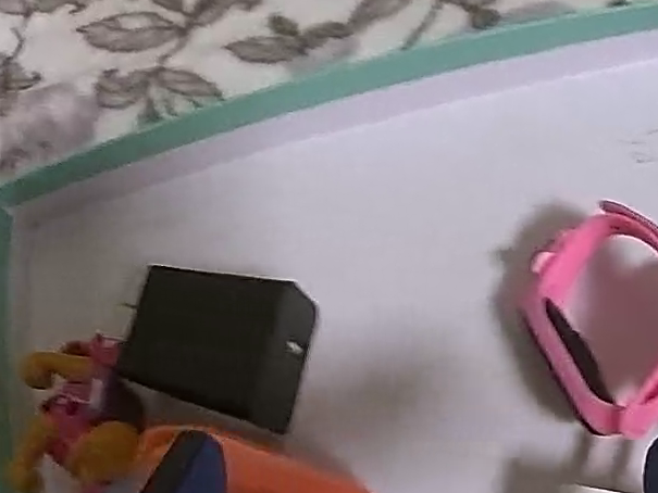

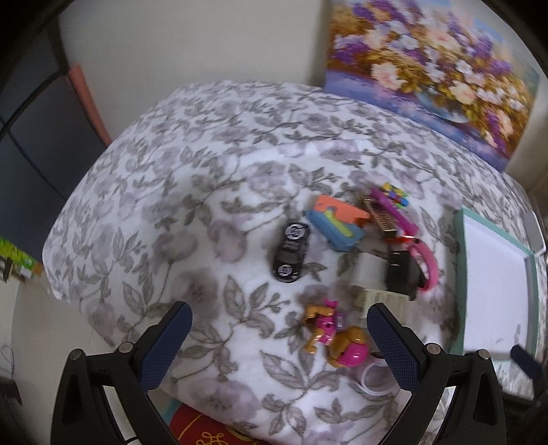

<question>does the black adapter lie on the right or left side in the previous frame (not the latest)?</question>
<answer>left</answer>
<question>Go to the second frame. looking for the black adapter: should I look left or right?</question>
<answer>right</answer>
